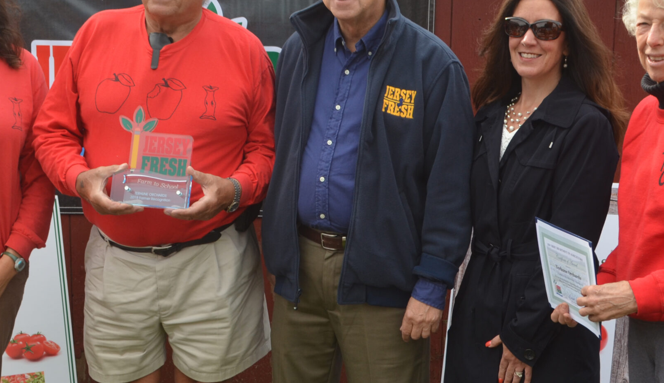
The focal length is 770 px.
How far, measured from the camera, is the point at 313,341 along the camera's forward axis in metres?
2.81

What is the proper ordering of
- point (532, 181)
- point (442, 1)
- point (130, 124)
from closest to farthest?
point (532, 181) → point (130, 124) → point (442, 1)

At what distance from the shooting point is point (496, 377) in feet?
7.92

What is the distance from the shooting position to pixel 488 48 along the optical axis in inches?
103

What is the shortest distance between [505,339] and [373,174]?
69cm

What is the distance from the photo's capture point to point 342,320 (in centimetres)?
270

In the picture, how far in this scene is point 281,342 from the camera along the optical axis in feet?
9.35

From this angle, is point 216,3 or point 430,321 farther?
point 216,3

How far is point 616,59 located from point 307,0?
157cm

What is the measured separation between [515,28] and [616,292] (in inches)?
35.4

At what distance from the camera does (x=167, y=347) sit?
13.3 feet

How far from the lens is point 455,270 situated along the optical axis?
2.57 m

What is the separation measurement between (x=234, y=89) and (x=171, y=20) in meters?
0.33

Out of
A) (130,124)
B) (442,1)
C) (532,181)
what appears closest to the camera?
(532,181)

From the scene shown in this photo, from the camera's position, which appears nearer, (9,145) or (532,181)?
(532,181)

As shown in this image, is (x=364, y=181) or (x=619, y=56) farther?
(x=619, y=56)

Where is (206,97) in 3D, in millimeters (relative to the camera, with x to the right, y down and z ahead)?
(-443, -334, 2784)

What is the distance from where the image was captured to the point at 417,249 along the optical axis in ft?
8.62

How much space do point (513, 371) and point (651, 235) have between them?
0.61m

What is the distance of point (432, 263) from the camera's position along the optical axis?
254 centimetres

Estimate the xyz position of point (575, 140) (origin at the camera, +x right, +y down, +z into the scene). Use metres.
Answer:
(0.75, -0.15, 2.30)

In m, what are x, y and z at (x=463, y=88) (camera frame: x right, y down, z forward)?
(0.45, -0.36, 2.62)

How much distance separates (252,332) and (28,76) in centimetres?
126
